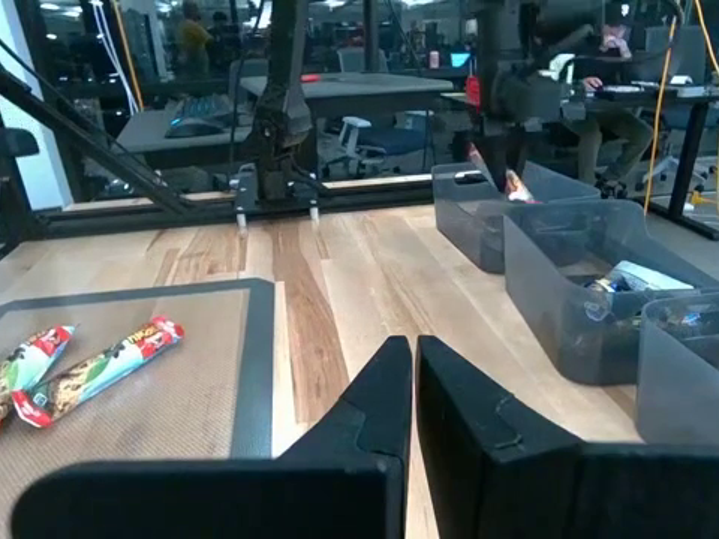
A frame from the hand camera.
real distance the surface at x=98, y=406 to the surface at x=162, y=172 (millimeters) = 820
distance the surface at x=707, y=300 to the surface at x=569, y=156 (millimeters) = 3355
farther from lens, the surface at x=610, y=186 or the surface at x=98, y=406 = surface at x=610, y=186
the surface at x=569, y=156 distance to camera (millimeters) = 3344
